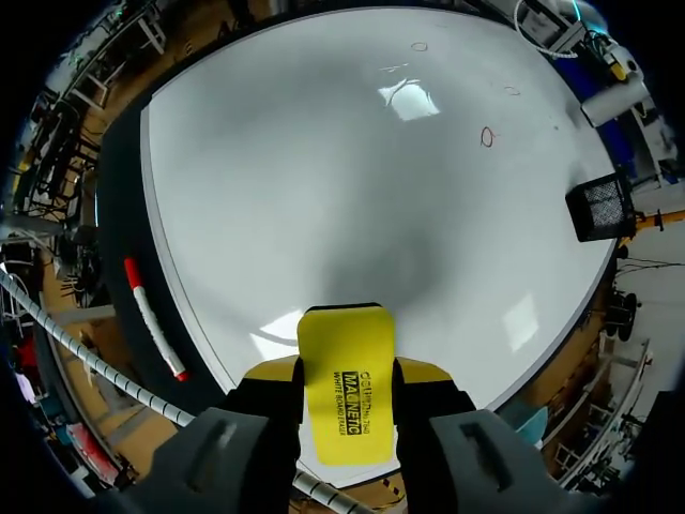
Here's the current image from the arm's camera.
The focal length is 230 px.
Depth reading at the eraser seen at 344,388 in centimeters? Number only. 9.2
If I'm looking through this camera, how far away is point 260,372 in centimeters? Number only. 8.3
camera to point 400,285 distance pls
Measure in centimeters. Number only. 17.4
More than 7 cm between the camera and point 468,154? Yes
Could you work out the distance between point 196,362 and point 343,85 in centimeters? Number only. 31.2
